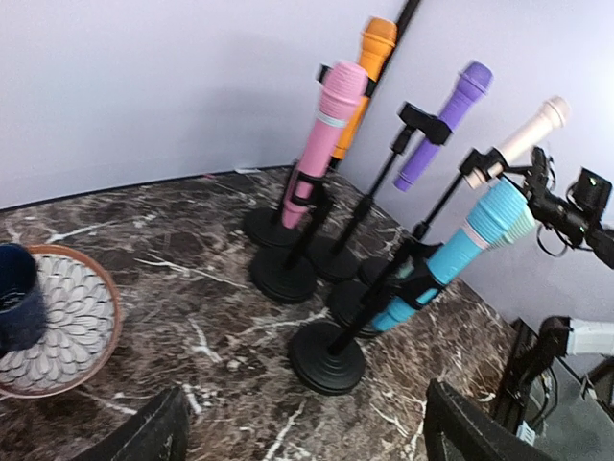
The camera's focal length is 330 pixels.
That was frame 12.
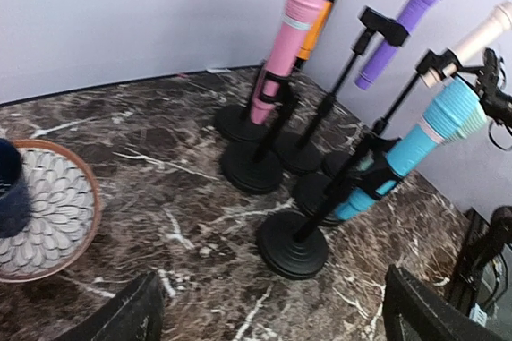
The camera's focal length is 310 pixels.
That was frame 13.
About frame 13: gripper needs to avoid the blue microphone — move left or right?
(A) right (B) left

B

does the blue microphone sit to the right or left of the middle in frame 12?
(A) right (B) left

A

